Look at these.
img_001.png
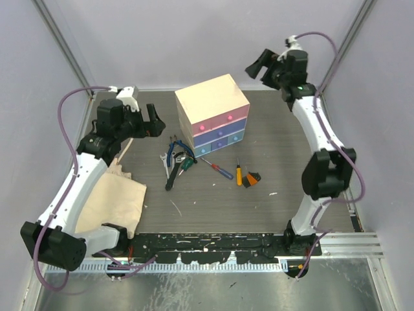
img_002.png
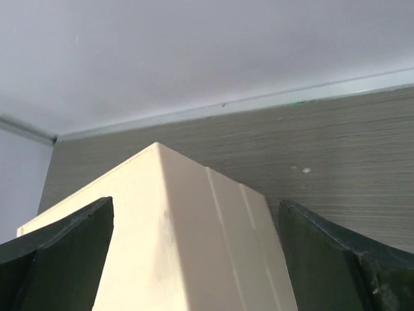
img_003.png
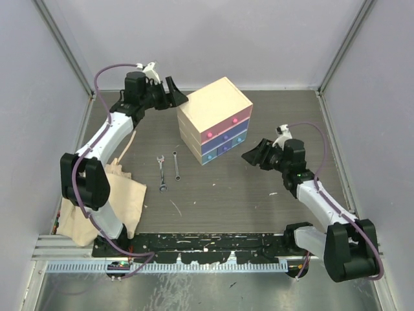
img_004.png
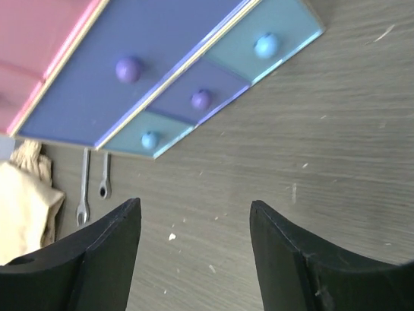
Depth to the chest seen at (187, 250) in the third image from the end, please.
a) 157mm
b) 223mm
b)
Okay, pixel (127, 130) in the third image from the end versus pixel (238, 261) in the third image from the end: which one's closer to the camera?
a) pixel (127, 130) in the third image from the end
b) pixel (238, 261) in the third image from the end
b)
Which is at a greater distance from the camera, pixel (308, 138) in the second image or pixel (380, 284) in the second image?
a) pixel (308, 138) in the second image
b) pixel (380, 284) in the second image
a)
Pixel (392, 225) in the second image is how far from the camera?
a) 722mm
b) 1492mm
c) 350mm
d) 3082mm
c)
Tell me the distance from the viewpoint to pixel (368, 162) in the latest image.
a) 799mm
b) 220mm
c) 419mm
b)
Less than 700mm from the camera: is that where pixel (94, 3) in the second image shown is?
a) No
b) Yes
b)
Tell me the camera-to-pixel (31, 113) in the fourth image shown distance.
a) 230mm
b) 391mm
a)
